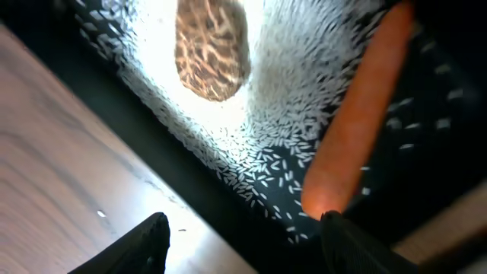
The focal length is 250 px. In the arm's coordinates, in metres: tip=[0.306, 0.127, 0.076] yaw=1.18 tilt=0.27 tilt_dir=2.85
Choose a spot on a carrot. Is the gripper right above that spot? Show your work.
Carrot: pixel (332, 178)
Where the gripper would land: (247, 163)
Gap right in the picture ≈ 0.051 m
Gap up in the picture ≈ -0.001 m
Picture right, in the arm's axes = (cos(yaw), sin(yaw)) = (cos(1.18), sin(1.18)) = (0.381, 0.925)
Picture up, in the arm's axes = (-sin(yaw), cos(yaw)) = (-0.925, 0.381)
Move = gap right * picture right + gap up * picture up = 0.051 * (0.381, 0.925) + (-0.001) * (-0.925, 0.381) = (0.020, 0.047) m
New position = tip + move = (0.306, 0.127) + (0.020, 0.047) = (0.326, 0.174) m
Length of the move = sqrt(0.020^2 + 0.047^2) = 0.051 m
Lined up (within 0.02 m)? 0.051 >= 0.02, so no
